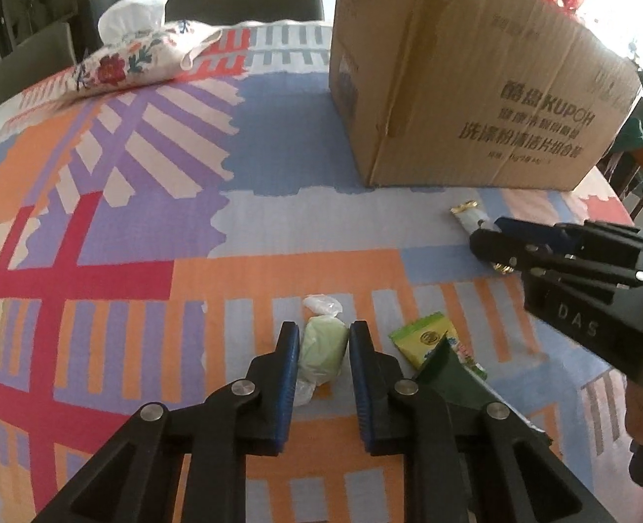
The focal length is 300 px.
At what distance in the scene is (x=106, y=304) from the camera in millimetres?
138

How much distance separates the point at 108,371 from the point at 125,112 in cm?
26.2

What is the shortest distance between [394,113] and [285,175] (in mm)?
85

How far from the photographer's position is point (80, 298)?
5.43 inches

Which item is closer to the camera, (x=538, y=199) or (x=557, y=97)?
(x=557, y=97)

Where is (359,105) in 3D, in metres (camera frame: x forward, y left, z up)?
(0.176, -0.025, 0.100)

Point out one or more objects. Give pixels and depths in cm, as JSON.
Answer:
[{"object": "dark green wrapper", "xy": [446, 373], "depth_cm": 10.8}, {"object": "pale green wrapped candy", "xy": [323, 353], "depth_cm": 11.6}, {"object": "tissue pouch", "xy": [130, 52], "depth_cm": 23.4}, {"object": "yellow-green snack packet", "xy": [421, 338], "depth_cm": 13.8}, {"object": "cardboard box", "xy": [466, 81], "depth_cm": 12.4}, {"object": "patterned tablecloth", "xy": [130, 224], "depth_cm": 16.8}]

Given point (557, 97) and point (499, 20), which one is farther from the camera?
point (557, 97)

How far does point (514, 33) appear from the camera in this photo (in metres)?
0.094

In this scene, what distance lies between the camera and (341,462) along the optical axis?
0.363ft

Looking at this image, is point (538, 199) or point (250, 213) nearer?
point (250, 213)

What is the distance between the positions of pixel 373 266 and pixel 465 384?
3.21 inches

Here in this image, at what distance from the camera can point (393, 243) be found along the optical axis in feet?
0.567

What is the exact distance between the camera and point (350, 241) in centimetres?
17.1

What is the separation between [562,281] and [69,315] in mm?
250

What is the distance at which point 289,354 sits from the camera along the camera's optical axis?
0.309 ft

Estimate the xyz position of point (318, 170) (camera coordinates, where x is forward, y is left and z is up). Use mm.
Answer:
(202, 2, 62)

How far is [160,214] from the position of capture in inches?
6.83
